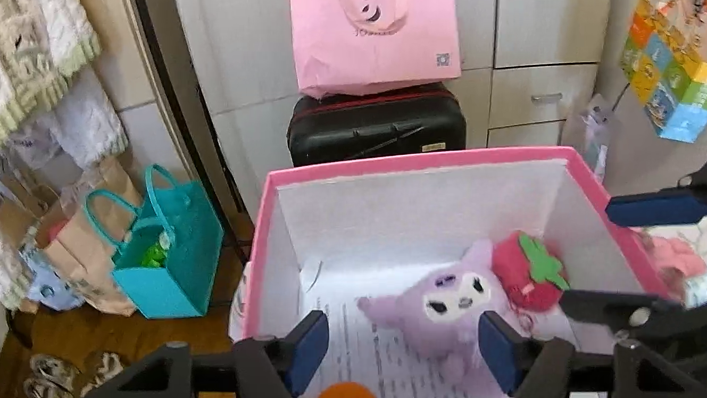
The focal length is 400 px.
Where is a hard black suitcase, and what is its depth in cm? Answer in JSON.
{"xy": [422, 117], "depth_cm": 74.3}
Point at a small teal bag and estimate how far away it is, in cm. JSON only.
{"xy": [177, 290], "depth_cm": 75.1}
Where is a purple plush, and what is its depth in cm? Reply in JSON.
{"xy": [437, 314], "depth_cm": 24.5}
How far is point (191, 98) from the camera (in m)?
0.87
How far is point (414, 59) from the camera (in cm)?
70.3
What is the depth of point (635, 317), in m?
0.12
